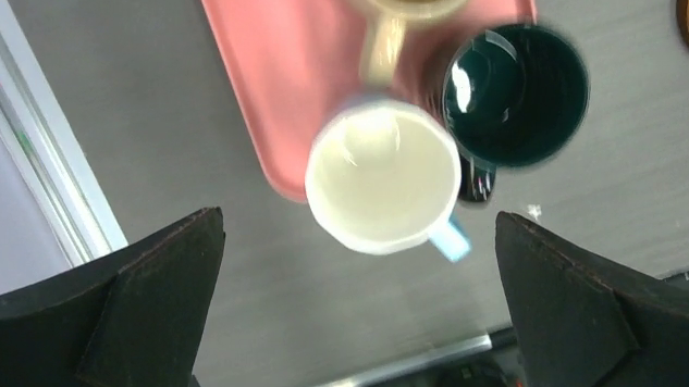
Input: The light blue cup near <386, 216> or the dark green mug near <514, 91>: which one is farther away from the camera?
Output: Between the light blue cup near <386, 216> and the dark green mug near <514, 91>, the object deeper in the scene is the dark green mug.
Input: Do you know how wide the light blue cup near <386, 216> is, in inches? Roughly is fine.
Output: The light blue cup near <386, 216> is roughly 3 inches across.
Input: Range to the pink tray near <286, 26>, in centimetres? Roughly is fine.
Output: The distance from the camera to the pink tray near <286, 26> is 34 centimetres.
